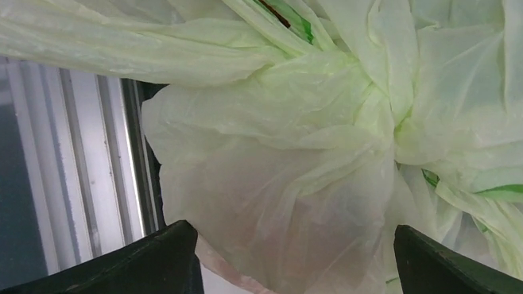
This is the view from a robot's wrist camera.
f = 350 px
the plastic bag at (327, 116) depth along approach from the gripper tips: 2.0 inches
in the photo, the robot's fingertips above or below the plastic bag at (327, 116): below
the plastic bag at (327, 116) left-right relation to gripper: right
